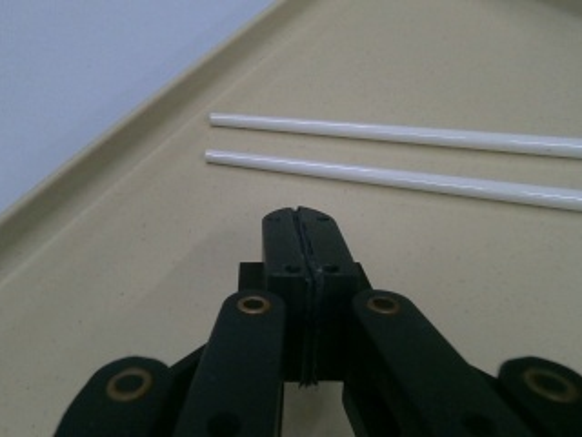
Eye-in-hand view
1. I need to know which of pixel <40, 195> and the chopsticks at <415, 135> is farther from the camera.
chopsticks at <415, 135>
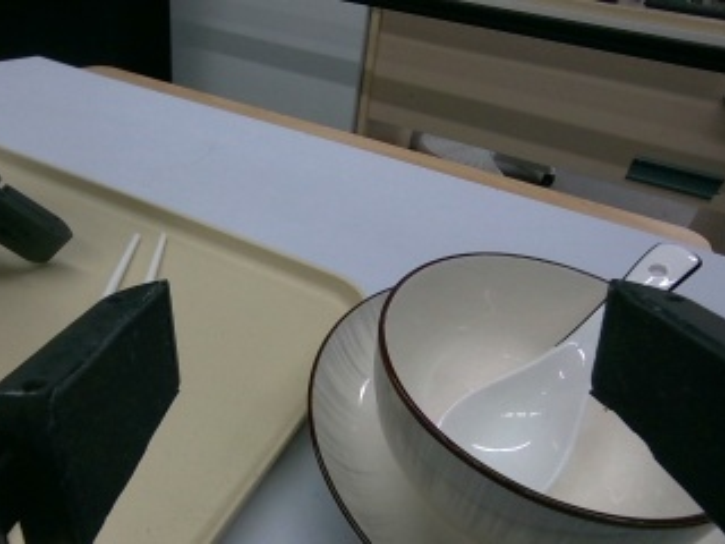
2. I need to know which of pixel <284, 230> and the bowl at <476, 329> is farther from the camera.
pixel <284, 230>
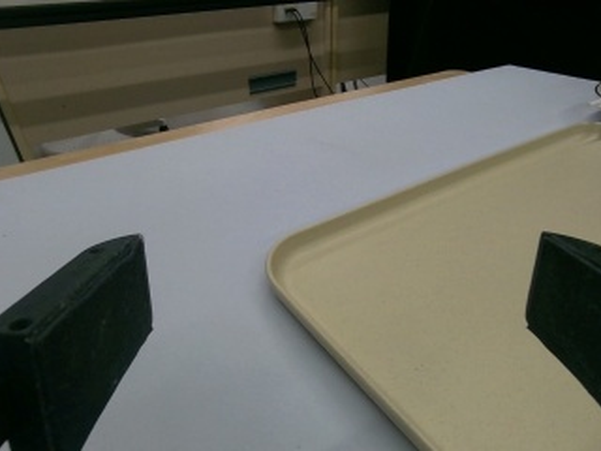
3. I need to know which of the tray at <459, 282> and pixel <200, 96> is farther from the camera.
pixel <200, 96>
